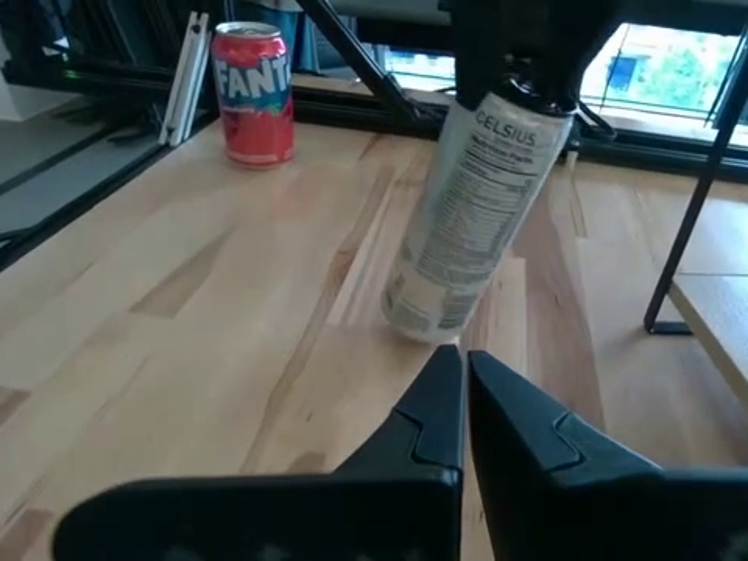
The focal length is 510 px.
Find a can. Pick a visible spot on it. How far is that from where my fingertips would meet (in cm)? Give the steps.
Where the fingertips would meet: at (475, 368), depth ≈ 10.9 cm
Can: at (250, 47), depth ≈ 42.6 cm
Forward = object depth − fingertip depth = 42.6 − 10.9 = 31.7 cm
Right of the fingertips ≈ -16.1 cm
Down from the fingertips ≈ -21.8 cm
Straight-line distance = √(forward² + right² + down²) = √(31.7² + (-16.1)² + (-21.8)²) = 41.7 cm
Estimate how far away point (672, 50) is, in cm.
321.1
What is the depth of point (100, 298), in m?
0.330
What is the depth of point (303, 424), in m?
0.267
